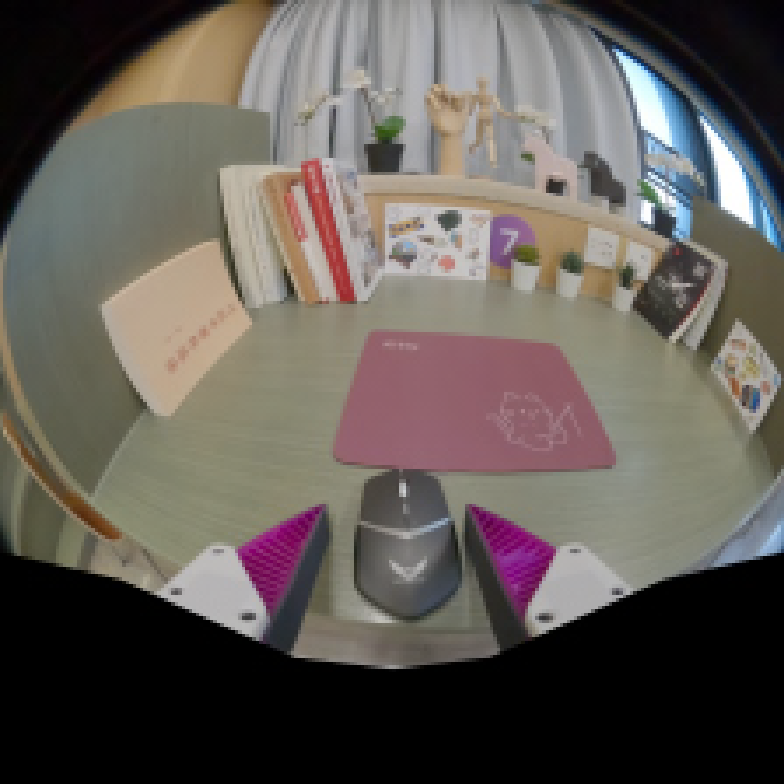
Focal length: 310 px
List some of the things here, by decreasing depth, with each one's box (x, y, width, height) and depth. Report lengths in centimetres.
- book: [385, 203, 109, 77], 56.0 cm
- small potted plant: [511, 245, 31, 45], 53.3 cm
- small potted plant: [556, 252, 28, 46], 51.3 cm
- small potted plant: [612, 262, 25, 50], 49.5 cm
- pink horse figurine: [522, 133, 56, 67], 48.2 cm
- book: [322, 158, 63, 143], 42.2 cm
- book: [220, 164, 42, 144], 41.7 cm
- book: [284, 186, 52, 118], 38.7 cm
- book: [259, 172, 59, 132], 36.4 cm
- book: [301, 158, 56, 143], 35.7 cm
- dark pink mouse pad: [332, 332, 284, 140], 29.9 cm
- beige paper card: [102, 242, 150, 174], 28.4 cm

